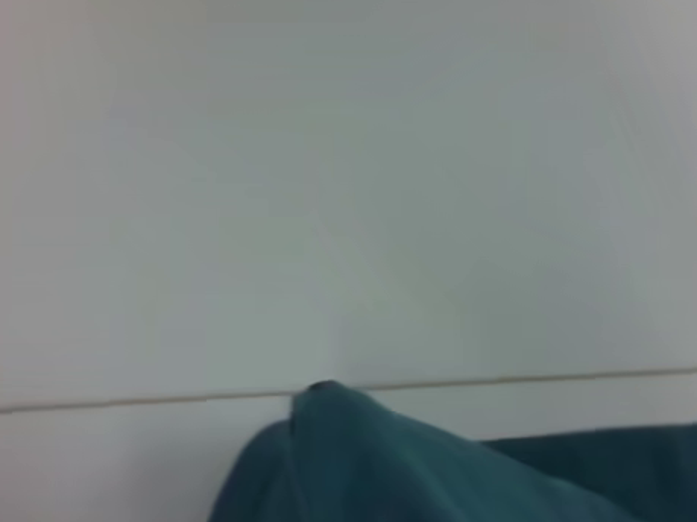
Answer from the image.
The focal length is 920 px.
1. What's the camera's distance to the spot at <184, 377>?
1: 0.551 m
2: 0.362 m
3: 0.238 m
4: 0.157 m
2: 0.362 m
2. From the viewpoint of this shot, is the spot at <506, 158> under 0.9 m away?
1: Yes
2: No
1: Yes
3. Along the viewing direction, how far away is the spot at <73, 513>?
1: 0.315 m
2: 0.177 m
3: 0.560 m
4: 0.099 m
1: 0.315 m
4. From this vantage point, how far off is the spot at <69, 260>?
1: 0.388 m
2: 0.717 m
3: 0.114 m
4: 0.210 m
1: 0.388 m
